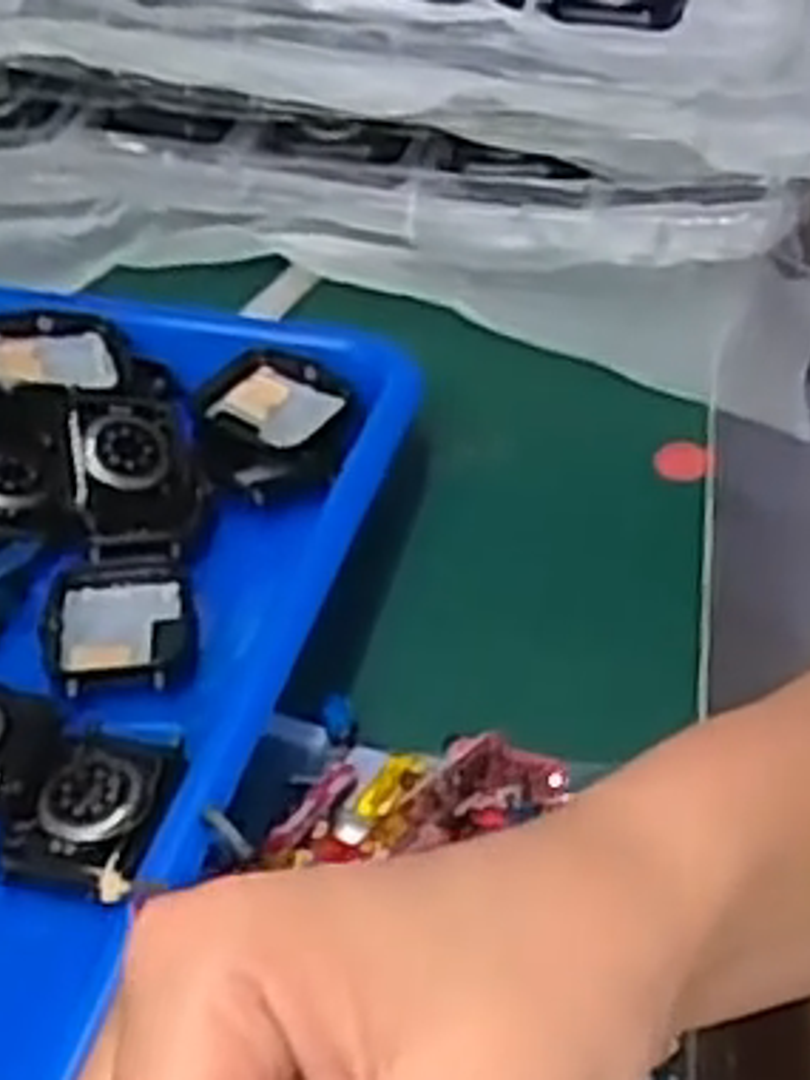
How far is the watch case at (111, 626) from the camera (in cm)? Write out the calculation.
Opposite edges: (44, 626), (196, 626)
Actual size ≈ 4.0 cm
Apparent size = 196 - 44 = 152 px
Focal length ≈ 1630 px
Distance from the camera = focal length * actual size / apparent size = 1630 * 4.0 / 152 = 42.9 cm
